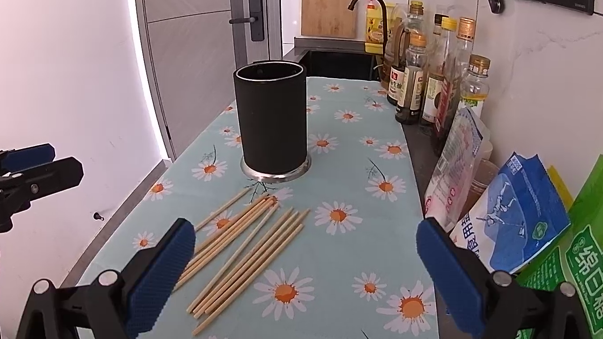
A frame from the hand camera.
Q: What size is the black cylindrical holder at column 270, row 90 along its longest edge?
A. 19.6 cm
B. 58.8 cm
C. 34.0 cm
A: A.
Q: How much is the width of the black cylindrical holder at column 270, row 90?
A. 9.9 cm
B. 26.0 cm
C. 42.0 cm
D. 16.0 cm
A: A.
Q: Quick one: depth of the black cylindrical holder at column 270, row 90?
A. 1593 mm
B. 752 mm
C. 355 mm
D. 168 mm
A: C.
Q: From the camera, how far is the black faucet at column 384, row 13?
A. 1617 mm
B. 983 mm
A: B.
